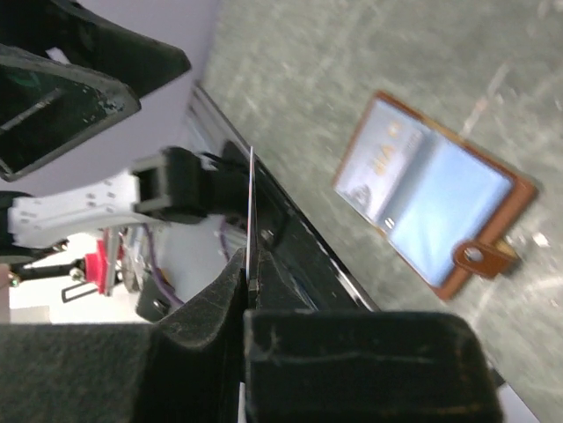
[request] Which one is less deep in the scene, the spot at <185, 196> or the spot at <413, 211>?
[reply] spot at <413, 211>
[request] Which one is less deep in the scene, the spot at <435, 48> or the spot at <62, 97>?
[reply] spot at <62, 97>
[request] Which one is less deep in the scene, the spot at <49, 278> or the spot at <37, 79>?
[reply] spot at <37, 79>
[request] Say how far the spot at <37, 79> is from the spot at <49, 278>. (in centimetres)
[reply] 139.3
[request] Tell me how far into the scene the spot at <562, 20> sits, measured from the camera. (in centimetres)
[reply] 23.0
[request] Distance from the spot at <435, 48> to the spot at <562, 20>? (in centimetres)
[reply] 8.6
